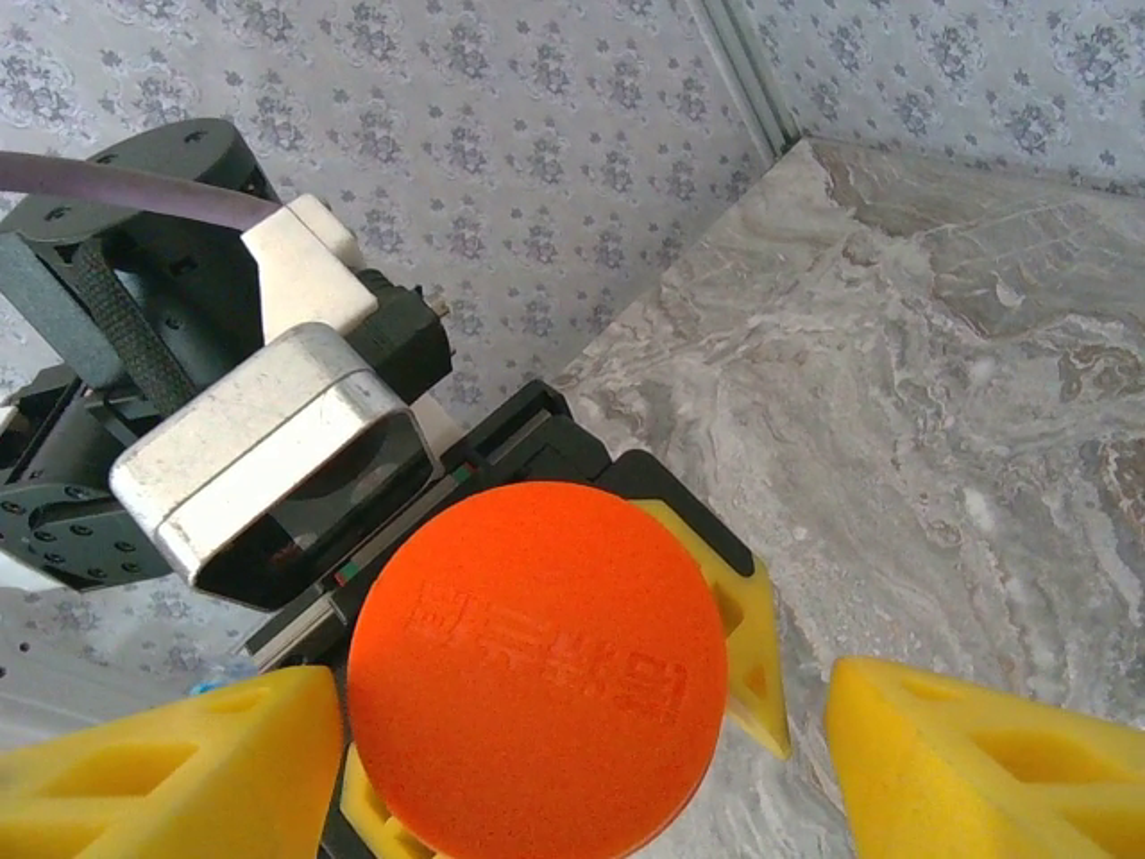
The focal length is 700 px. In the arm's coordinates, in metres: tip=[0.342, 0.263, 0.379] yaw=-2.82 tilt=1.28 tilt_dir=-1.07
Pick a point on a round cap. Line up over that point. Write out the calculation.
Round cap: at (539, 654)
Spot straight below the gripper: (582, 694)
Offset right in the picture: about 0.000 m
Offset up in the picture: about 0.002 m
Picture right, in the arm's axes = (cos(yaw), sin(yaw)) = (cos(-2.82), sin(-2.82)) = (-0.949, -0.316)
Picture up, in the arm's axes = (-sin(yaw), cos(yaw)) = (0.316, -0.949)
Move = offset right * picture right + offset up * picture up = 0.000 * (-0.949, -0.316) + 0.002 * (0.316, -0.949) = (0.001, -0.002) m
New position = tip + move = (0.342, 0.263) + (0.001, -0.002) = (0.343, 0.261) m
Length of the move = sqrt(0.001^2 + (-0.002)^2) = 0.002 m
Lined up to begin with (within 0.02 m)? 0.002 < 0.02, so yes
